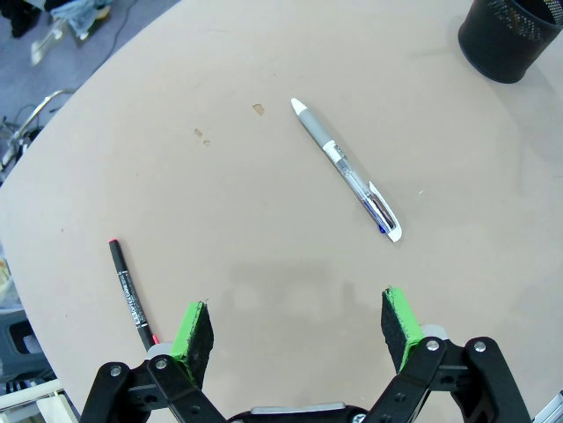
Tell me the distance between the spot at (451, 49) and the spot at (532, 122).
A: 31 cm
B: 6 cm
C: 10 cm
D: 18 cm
C
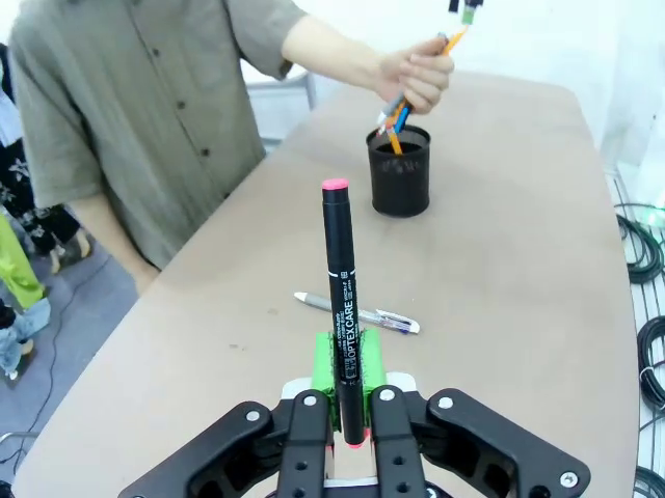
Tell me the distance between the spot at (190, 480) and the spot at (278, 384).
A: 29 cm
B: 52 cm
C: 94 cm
A
